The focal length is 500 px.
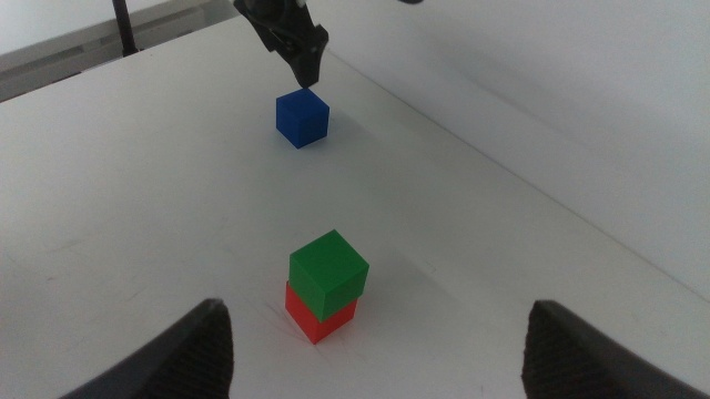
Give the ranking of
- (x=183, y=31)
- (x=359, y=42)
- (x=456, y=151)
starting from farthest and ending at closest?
(x=183, y=31), (x=359, y=42), (x=456, y=151)

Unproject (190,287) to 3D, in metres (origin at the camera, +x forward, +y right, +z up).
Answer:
(0.506, -0.159, -0.086)

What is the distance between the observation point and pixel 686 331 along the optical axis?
1.820 ft

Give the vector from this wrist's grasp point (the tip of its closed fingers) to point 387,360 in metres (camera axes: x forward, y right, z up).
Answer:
(0.365, 0.031, -0.121)

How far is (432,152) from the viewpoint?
69.6cm

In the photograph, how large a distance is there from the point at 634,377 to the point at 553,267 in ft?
1.789

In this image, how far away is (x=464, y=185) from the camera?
0.660 m

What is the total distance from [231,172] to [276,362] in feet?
0.830

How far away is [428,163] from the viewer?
0.679m

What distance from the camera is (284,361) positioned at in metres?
0.469

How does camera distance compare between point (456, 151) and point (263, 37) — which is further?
point (456, 151)

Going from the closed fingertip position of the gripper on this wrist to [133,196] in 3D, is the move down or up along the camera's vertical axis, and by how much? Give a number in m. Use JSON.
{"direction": "up", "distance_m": 0.038}

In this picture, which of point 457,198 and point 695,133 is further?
point 457,198

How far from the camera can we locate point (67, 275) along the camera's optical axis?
49.8 centimetres

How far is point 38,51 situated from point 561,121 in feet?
2.428

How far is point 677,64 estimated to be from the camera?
19.34 inches

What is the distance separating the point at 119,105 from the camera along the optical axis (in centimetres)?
67.2

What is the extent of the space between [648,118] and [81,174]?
24.94 inches

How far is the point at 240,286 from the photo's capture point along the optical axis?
20.28 inches

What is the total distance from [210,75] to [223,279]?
0.356m

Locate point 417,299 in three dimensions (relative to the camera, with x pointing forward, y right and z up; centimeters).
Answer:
(53.5, 7.5, -10.4)

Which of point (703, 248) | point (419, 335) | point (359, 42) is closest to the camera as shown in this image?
point (419, 335)

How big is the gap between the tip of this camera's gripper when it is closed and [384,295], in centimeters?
42.0

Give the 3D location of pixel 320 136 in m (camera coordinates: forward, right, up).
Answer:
(0.676, -0.037, 0.088)

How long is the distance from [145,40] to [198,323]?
92.2 cm

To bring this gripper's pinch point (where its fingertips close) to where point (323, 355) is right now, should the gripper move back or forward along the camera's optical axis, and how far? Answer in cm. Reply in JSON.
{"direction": "forward", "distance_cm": 36.0}
